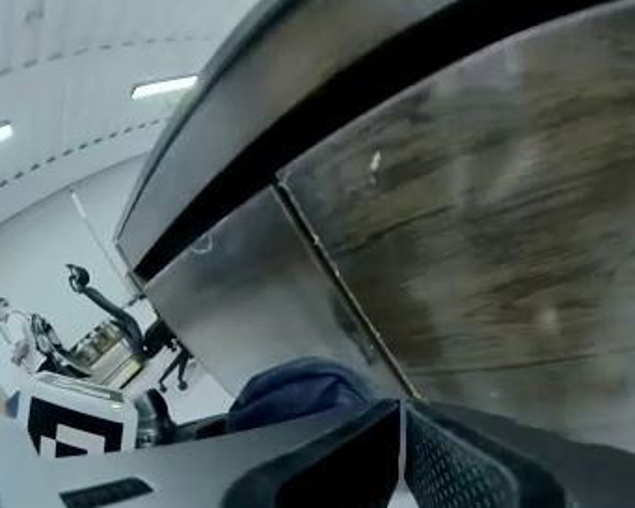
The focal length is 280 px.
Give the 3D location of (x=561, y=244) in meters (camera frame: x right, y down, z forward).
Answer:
(0.126, -0.006, 0.111)

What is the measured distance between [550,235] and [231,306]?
1.018 ft

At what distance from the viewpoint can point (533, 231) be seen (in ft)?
0.388

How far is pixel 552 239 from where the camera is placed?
11.3cm

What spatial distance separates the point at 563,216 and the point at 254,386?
0.762 feet

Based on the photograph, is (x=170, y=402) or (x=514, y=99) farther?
(x=170, y=402)

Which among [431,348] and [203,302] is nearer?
[431,348]

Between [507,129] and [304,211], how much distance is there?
0.458 feet

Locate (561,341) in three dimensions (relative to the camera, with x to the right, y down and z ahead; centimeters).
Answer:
(15.6, 6.0, 13.5)

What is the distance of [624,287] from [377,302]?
0.168m

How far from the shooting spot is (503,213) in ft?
0.408

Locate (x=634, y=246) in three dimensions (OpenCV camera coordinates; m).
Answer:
(0.158, -0.005, 0.086)

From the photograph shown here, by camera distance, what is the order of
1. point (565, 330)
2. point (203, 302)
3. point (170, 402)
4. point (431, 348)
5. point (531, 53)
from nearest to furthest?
point (531, 53) → point (565, 330) → point (431, 348) → point (203, 302) → point (170, 402)

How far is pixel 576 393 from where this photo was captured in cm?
14.3

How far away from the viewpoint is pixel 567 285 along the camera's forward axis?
11.8 centimetres

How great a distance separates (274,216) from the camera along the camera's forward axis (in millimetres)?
222

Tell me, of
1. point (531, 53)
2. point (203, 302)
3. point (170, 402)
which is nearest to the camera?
point (531, 53)

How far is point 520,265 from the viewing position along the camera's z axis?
0.131 m

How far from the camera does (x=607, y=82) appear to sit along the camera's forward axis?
6.7cm

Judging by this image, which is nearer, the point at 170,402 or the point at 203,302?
the point at 203,302

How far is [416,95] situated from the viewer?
123mm

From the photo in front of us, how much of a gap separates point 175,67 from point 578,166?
4.048m

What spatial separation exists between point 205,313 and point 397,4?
1.227ft
